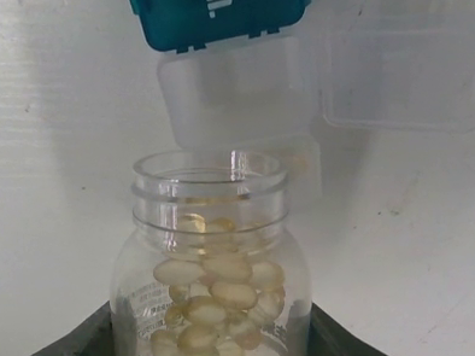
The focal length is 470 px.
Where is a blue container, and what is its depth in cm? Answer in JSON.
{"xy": [193, 1], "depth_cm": 10.6}
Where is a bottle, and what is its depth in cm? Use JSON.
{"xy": [211, 303], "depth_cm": 10.6}
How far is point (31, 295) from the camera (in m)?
0.204
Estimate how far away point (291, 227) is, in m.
0.183
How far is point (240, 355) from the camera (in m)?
0.107
